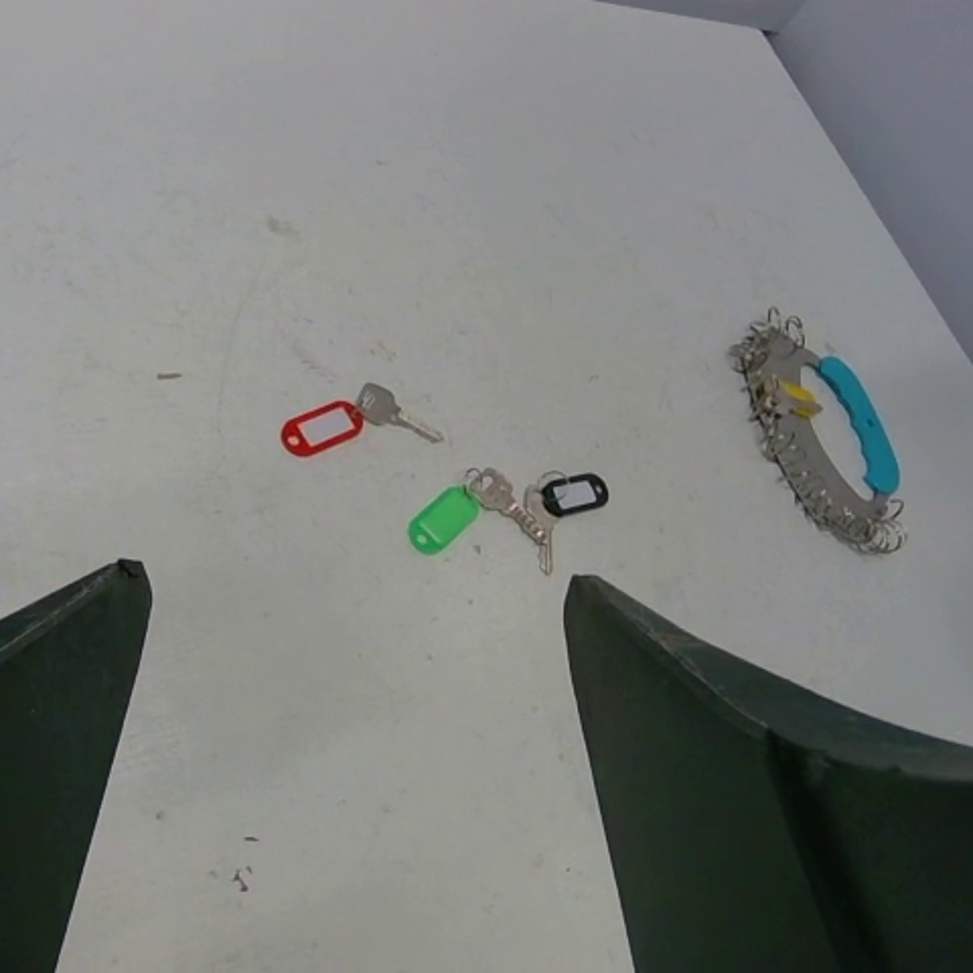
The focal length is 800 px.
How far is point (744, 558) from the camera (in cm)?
50.4
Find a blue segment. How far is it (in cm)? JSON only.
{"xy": [876, 446], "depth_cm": 59.6}
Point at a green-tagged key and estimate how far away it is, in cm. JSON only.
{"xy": [453, 511], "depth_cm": 43.3}
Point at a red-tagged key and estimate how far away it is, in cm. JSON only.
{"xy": [317, 430], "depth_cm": 42.4}
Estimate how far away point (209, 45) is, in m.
0.515
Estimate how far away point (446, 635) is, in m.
0.404
